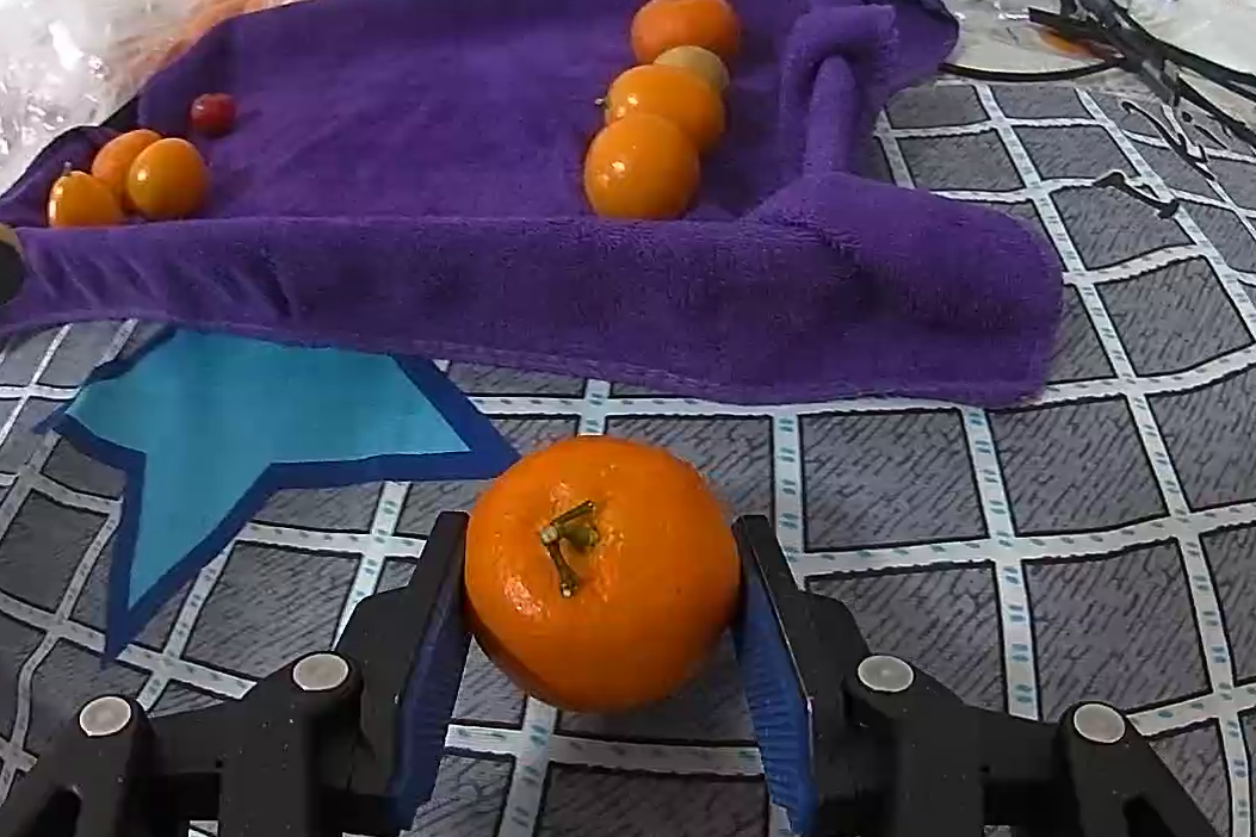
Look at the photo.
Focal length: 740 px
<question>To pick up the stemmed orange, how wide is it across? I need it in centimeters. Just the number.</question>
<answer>3.8</answer>
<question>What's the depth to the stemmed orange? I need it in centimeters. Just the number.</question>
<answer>9.2</answer>
